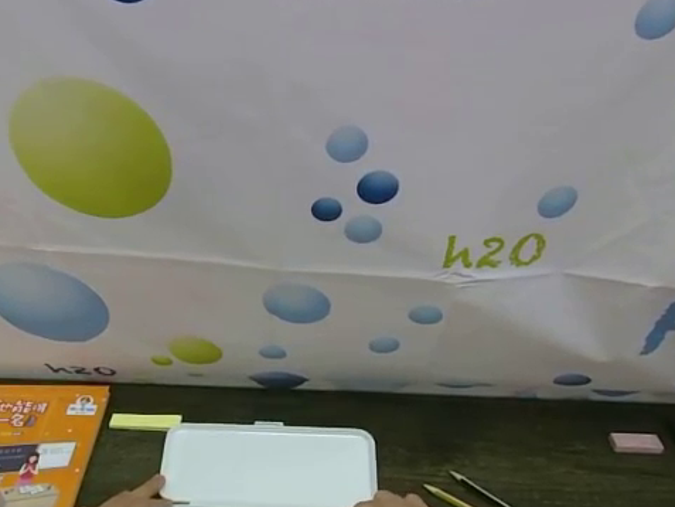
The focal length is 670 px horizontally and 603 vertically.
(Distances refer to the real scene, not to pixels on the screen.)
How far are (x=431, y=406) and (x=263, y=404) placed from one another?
0.599ft

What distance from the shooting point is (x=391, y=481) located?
2.085ft

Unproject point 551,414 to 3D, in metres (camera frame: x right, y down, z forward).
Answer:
(0.224, 0.190, 0.736)

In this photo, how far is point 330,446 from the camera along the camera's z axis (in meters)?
0.621

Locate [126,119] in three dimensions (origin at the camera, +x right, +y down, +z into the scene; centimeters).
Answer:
(-14.6, -10.3, 45.5)

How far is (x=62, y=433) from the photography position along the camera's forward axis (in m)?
0.648

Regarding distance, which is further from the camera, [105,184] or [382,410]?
[382,410]

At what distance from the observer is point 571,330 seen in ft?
2.009

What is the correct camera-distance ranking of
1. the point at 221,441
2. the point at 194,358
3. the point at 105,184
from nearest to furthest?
the point at 105,184, the point at 221,441, the point at 194,358

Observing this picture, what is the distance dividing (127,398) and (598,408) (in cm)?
51.2

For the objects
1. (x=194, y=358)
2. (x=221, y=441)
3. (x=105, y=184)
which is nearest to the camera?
(x=105, y=184)

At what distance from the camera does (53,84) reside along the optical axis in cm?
43.5

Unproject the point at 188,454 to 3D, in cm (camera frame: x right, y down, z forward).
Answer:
(-14.0, 21.1, 60.4)

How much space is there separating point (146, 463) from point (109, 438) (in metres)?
0.056

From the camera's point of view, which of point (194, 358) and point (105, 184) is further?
point (194, 358)

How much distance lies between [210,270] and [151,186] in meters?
0.102

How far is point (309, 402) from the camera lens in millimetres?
732

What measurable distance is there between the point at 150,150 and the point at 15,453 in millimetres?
388

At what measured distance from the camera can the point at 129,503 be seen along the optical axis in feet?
1.755

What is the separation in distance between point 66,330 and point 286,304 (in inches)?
9.71

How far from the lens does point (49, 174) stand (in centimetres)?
49.1

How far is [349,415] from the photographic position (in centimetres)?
71.7
